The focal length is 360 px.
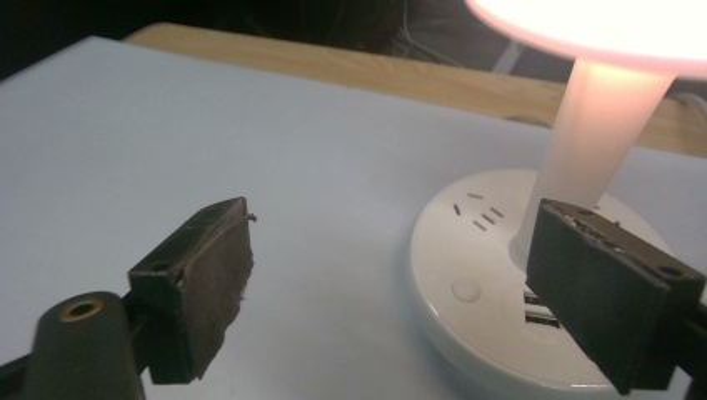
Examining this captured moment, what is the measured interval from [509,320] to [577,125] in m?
0.082

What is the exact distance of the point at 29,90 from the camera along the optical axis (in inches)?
15.34

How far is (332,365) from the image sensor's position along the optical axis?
0.172 meters

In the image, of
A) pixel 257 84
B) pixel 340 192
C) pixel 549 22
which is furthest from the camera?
pixel 257 84

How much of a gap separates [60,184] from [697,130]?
0.474 meters

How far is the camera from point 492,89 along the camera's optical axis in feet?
1.118

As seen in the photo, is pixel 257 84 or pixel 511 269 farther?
pixel 257 84

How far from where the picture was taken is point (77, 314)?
61mm

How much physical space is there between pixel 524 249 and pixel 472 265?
0.077 feet

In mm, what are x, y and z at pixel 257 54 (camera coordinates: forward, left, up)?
(433, 113, 176)

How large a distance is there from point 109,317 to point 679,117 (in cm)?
36.0

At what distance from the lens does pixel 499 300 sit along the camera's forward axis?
15.3cm

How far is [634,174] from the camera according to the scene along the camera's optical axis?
229mm

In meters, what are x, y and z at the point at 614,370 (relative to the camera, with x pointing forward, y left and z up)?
(0.069, -0.051, -0.033)

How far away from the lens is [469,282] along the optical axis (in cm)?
16.0

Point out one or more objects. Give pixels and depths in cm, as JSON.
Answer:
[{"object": "small round button", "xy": [464, 290], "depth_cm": 15.8}]

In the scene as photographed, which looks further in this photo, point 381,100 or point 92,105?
point 92,105

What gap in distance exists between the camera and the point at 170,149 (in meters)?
0.296
